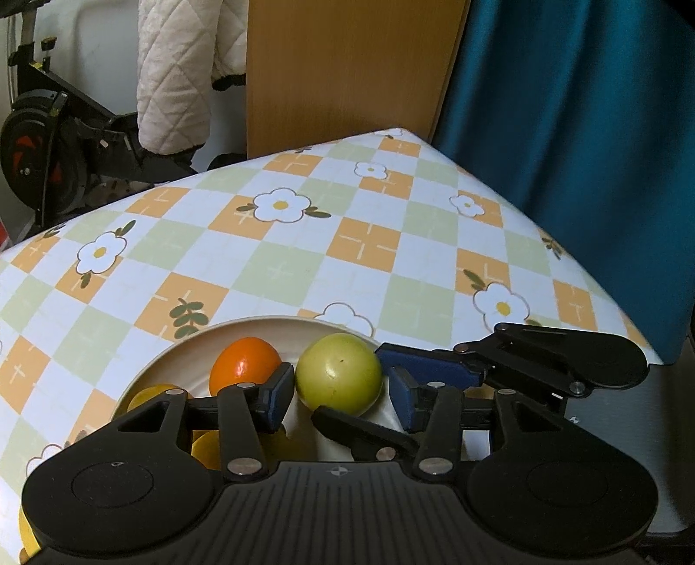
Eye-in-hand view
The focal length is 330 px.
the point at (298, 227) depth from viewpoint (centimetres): 28
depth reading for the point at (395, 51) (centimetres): 37
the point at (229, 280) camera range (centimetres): 23
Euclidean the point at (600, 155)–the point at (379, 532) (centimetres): 49
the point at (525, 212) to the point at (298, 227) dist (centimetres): 39
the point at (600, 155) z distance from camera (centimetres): 30
